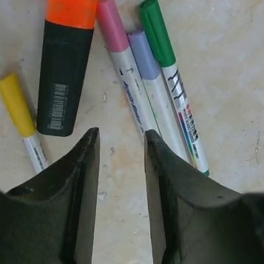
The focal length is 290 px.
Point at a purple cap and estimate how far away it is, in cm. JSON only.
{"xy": [143, 54], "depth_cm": 17.5}
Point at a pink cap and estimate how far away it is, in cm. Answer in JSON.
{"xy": [112, 24], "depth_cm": 16.7}
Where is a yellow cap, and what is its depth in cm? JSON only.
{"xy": [17, 105], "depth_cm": 17.9}
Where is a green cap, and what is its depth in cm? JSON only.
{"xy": [157, 32], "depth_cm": 17.0}
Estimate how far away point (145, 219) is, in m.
0.247
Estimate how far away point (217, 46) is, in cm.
19.1
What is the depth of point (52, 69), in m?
0.167
